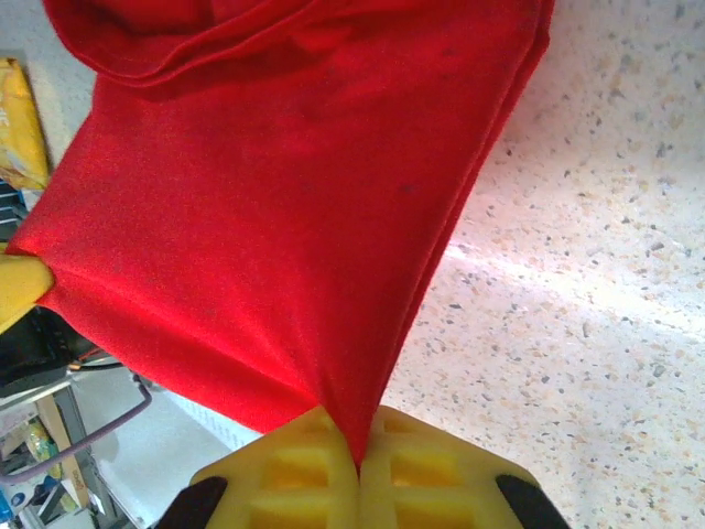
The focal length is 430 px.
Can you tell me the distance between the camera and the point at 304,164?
0.17 metres

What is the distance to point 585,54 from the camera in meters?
0.14

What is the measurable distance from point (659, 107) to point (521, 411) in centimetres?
13.2

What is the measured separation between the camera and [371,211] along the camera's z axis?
147mm

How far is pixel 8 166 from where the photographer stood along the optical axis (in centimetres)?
46.2

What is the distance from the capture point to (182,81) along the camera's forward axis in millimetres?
193

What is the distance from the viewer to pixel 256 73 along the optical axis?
18.0cm

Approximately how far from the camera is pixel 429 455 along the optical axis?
0.07 meters

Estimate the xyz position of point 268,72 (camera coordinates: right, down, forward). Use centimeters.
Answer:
(-3.6, -8.1, 17.8)

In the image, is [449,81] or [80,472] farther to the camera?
[80,472]

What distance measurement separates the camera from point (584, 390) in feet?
0.57

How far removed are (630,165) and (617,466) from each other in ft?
0.40

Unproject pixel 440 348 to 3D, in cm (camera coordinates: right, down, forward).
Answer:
(4.2, 3.9, 21.2)

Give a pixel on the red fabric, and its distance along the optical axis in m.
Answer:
[275, 198], 0.166 m

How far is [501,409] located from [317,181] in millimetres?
134

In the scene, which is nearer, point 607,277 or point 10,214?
point 607,277

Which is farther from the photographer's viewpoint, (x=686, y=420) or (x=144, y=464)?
(x=144, y=464)

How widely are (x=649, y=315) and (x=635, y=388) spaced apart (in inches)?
1.20
